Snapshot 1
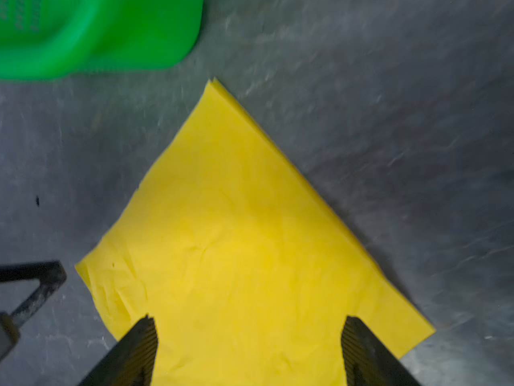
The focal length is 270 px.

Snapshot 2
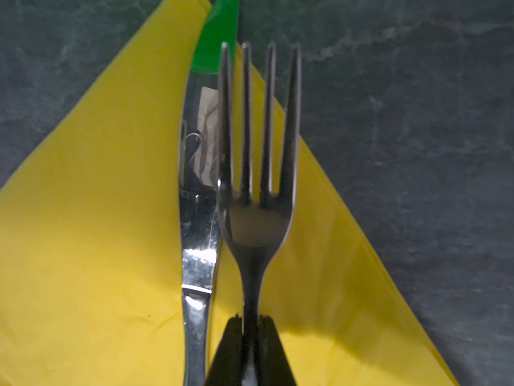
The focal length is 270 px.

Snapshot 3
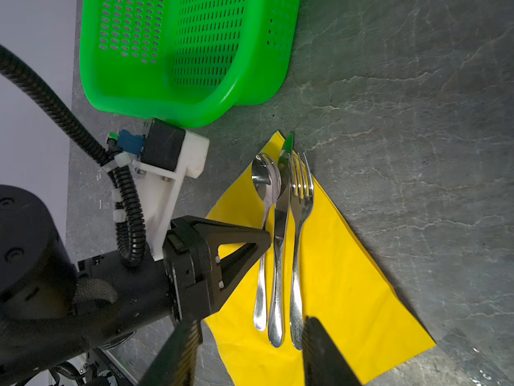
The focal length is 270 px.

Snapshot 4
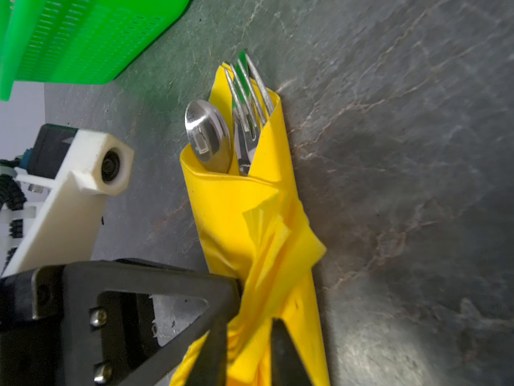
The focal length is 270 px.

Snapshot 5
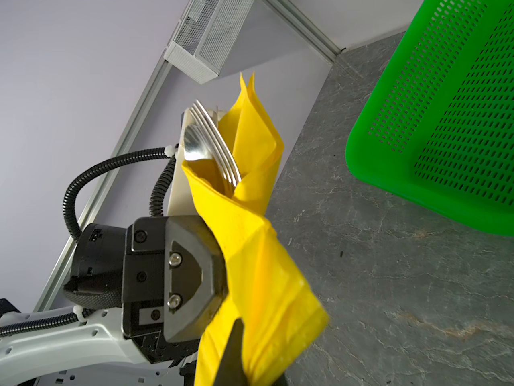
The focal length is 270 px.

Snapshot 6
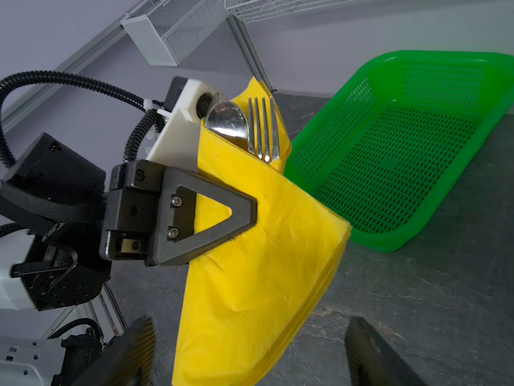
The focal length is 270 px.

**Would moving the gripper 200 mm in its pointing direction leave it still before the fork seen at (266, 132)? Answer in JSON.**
{"result": false}

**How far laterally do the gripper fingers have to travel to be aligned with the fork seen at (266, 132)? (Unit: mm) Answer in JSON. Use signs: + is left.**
{"left_mm": -14}

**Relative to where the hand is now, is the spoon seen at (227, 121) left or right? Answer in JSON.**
{"result": "left"}

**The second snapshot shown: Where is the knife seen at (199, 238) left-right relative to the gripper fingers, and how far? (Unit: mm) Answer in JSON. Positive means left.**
{"left_mm": 16}

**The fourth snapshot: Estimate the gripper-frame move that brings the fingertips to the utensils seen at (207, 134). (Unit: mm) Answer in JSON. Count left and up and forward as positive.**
{"left_mm": 22, "up_mm": 38, "forward_mm": 90}

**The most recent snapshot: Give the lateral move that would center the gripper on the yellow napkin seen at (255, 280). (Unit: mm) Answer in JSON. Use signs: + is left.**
{"left_mm": -5}

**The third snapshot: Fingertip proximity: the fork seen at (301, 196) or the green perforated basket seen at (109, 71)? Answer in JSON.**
{"result": "fork"}

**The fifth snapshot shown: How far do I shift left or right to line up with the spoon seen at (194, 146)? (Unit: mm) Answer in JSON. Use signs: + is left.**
{"left_mm": 29}

